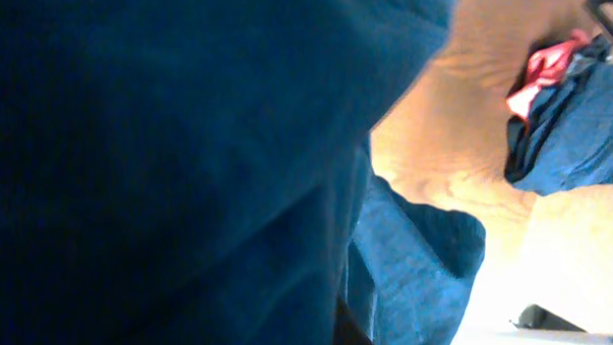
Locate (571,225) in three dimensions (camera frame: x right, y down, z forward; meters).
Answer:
(0.648, 0.129, 0.806)

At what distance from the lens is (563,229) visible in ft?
2.686

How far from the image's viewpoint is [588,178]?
0.703 metres

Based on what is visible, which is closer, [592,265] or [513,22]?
[513,22]

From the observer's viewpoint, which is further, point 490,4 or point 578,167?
point 578,167

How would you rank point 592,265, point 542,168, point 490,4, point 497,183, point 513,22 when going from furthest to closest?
point 592,265 > point 497,183 > point 542,168 > point 513,22 > point 490,4

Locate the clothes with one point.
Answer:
[178,163]

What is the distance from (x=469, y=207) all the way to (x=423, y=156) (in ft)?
0.692

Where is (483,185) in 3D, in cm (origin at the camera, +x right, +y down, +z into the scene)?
(37.4, 2.8, 70.1)

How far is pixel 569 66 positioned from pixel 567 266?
499 millimetres

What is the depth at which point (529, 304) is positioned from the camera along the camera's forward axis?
2.927 ft

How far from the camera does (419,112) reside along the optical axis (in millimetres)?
535

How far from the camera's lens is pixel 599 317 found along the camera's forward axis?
78.3cm

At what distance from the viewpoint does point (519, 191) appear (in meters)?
0.795

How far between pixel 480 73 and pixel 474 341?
43.8 centimetres

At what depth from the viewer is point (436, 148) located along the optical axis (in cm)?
58.2

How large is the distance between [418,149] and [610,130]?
424 millimetres

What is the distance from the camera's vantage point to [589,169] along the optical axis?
0.690 meters
